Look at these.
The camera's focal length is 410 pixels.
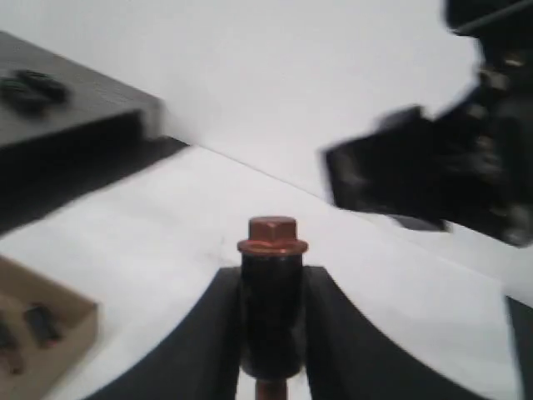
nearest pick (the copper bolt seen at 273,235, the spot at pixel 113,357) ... The copper bolt seen at 273,235.
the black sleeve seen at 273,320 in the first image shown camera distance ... 10.6 centimeters.
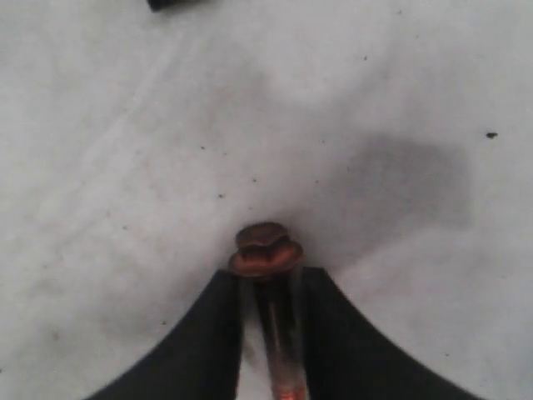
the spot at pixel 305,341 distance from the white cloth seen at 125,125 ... 7.7 centimeters.
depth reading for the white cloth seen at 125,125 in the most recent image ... 11.1 centimeters.
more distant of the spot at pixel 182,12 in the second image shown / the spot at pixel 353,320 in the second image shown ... The spot at pixel 182,12 in the second image shown.
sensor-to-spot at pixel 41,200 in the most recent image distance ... 11.1 centimeters.
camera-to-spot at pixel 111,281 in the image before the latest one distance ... 47.9 centimeters.
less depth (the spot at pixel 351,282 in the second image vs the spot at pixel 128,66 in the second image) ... The spot at pixel 128,66 in the second image.
